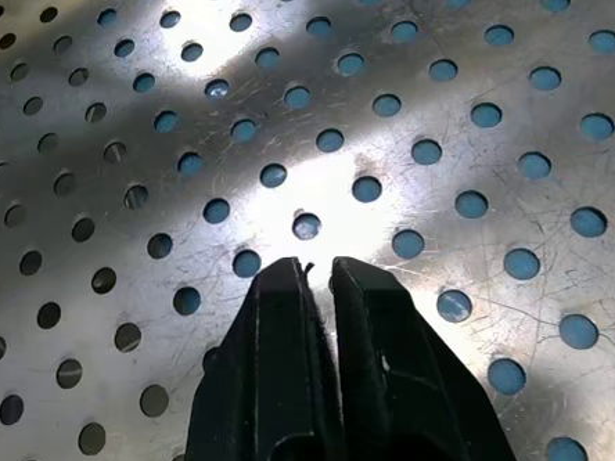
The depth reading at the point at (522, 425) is 10.0 centimeters.
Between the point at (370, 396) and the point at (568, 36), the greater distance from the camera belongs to the point at (568, 36).
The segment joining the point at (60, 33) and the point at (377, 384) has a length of 14.3 centimeters.
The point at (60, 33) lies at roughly 15.5 centimeters from the camera.
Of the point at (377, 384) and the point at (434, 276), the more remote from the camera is the point at (434, 276).
